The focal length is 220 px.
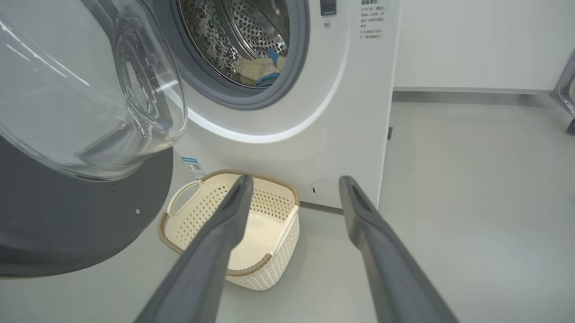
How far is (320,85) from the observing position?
1.154 feet

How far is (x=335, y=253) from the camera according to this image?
46.8 centimetres

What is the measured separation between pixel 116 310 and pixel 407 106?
3.513 feet

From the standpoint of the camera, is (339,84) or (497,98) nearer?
(339,84)

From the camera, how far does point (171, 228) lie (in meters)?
0.450

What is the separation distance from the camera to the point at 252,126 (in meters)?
0.466

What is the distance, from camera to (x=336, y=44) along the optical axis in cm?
30.5

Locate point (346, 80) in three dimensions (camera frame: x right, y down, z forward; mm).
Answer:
(86, -115, 319)

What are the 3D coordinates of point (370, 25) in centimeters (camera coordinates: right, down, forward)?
(10.2, -16.3, 26.5)

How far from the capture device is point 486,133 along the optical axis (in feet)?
2.207

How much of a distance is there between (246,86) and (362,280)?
459 millimetres

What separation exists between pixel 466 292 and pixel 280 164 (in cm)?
41.0

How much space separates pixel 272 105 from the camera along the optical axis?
415 mm

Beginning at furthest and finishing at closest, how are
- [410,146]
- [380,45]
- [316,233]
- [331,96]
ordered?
[410,146]
[316,233]
[331,96]
[380,45]

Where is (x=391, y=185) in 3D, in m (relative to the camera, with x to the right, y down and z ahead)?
(0.278, 0.068, 0.582)

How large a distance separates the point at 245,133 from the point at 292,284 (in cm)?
32.3

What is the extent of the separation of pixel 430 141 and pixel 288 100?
535 millimetres

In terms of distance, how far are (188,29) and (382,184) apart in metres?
0.582

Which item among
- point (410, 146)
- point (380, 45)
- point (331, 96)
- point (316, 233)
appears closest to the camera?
point (380, 45)

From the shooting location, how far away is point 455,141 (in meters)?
0.670

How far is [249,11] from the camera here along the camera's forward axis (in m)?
0.594

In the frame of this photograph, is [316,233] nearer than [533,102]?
Yes

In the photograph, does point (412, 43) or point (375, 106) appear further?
point (412, 43)
